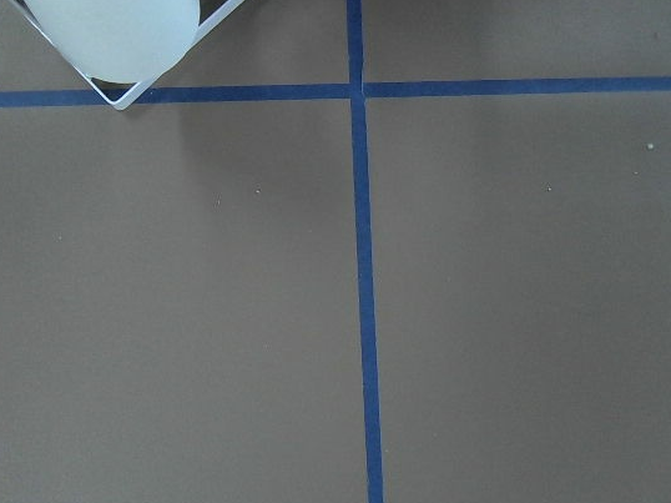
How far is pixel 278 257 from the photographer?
1.275 feet

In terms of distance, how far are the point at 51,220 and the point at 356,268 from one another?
204mm

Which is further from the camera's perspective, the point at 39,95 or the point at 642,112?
the point at 642,112

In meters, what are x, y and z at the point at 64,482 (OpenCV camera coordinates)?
(-0.179, 0.152, 0.377)

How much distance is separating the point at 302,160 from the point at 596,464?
29.1cm

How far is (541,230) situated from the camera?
1.320ft

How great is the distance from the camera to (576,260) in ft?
1.325

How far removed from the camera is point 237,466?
0.385 m

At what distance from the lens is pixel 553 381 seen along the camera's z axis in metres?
0.402

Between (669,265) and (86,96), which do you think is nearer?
(86,96)

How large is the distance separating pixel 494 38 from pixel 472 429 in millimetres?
269

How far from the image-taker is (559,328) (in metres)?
0.402

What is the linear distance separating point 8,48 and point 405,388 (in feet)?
1.142

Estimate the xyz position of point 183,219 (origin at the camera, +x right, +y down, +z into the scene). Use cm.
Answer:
(-10.1, -2.2, 38.4)

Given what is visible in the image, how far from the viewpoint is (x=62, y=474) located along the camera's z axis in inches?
14.83

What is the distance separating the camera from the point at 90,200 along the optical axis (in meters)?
0.380

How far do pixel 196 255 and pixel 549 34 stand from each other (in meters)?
0.285

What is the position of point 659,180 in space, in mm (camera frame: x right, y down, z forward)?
(225, -50, 409)

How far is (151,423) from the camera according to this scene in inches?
15.00

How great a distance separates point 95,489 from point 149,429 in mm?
53
